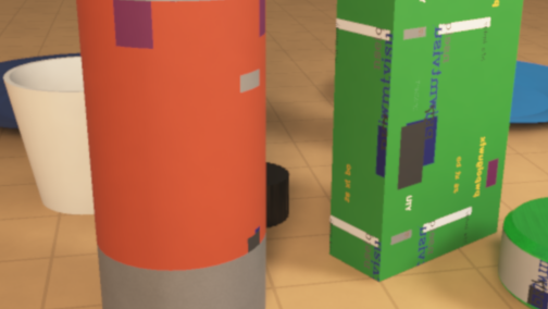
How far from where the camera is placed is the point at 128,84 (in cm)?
29.8

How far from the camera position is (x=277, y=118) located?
2.162 feet

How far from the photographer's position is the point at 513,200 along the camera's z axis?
1.612 ft

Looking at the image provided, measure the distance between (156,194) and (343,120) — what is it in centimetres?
11.7

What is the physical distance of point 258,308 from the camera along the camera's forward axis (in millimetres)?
354

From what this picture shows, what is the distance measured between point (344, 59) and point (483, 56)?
0.075 m

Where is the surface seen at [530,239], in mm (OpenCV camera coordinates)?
(122, 41, 359)

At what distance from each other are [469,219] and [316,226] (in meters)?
0.089

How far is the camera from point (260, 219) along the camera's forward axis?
1.121 ft

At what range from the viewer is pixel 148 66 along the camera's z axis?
294 millimetres

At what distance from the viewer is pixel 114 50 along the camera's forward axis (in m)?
0.296

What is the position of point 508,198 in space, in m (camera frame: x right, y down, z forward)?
(0.153, 0.029, 0.495)

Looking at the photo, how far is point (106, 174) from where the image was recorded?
319 millimetres

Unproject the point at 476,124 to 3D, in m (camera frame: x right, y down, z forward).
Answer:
(0.108, -0.016, 0.405)

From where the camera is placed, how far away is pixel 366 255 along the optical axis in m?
0.394

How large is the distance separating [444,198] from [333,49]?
0.537 metres
